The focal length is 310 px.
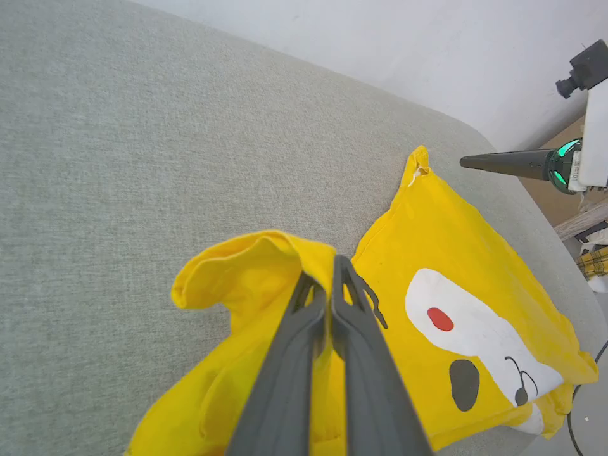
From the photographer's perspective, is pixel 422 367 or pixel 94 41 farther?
pixel 94 41

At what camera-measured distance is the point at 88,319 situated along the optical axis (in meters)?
0.15

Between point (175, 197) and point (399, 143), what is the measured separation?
27.4 cm

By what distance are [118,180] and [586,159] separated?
34.5cm

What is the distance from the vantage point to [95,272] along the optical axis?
0.16 metres

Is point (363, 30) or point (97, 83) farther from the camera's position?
point (363, 30)

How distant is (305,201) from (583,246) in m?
1.46

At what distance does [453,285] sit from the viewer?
26.6 centimetres

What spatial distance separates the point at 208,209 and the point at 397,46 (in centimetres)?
56.1

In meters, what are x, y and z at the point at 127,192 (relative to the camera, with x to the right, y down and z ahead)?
(-0.099, -0.020, 0.188)

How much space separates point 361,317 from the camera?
0.245 ft

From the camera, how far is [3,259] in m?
0.15

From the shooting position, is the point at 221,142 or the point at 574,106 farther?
the point at 574,106

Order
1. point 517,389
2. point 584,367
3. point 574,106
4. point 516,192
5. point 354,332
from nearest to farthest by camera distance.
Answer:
1. point 354,332
2. point 517,389
3. point 584,367
4. point 516,192
5. point 574,106

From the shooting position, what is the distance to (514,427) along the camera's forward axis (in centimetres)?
23.3

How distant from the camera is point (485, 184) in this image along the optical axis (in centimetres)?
43.6

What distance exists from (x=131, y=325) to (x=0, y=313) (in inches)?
1.95

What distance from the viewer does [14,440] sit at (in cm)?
12.5

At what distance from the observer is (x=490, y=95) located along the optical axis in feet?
2.46

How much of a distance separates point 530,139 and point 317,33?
86.5cm

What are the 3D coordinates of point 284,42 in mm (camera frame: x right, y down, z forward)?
(-34, -316, 530)

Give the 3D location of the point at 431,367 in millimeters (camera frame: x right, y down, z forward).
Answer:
(84, 92, 201)

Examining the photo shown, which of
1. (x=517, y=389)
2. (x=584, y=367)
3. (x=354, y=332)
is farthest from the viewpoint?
(x=584, y=367)
